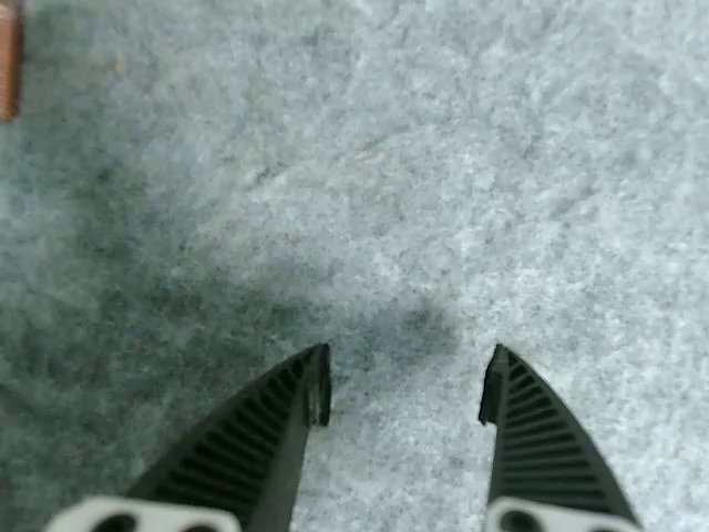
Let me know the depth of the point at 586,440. 0.090m
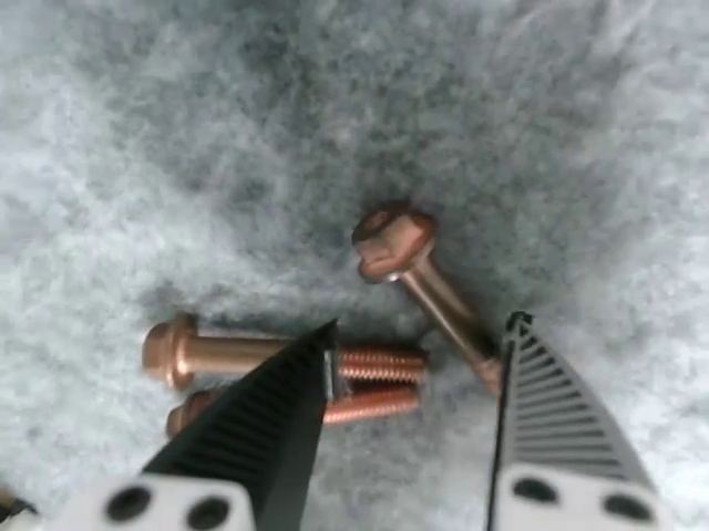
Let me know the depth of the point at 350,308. 0.129m
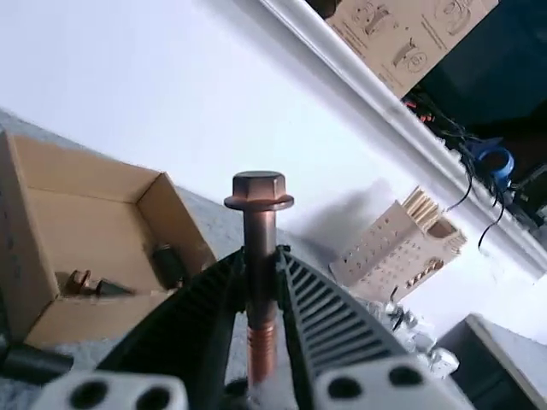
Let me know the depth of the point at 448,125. 0.698m
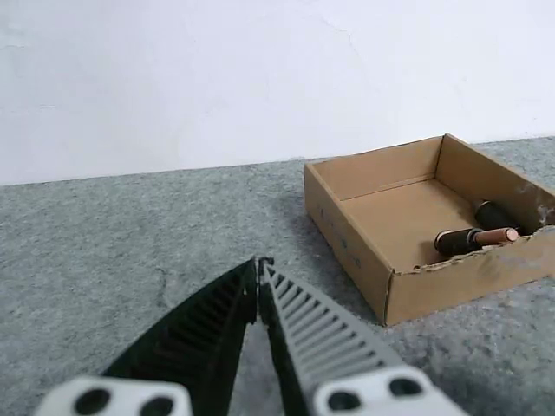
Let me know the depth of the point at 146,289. 0.305m
